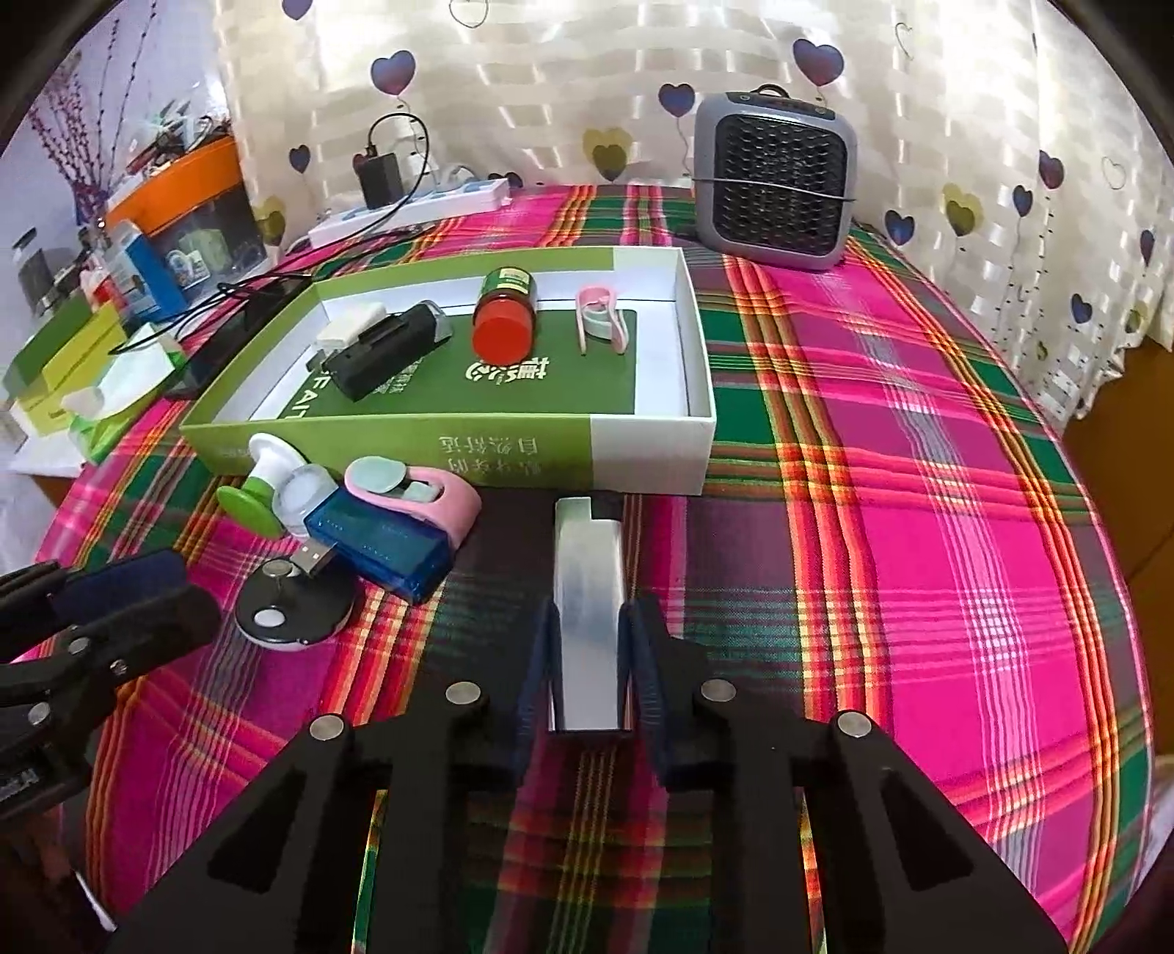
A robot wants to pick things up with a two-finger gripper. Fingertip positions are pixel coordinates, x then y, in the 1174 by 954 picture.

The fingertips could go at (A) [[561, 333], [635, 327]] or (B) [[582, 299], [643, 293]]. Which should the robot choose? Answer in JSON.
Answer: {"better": "A", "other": "misses"}

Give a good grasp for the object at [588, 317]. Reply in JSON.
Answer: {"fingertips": [[555, 337], [641, 327]]}

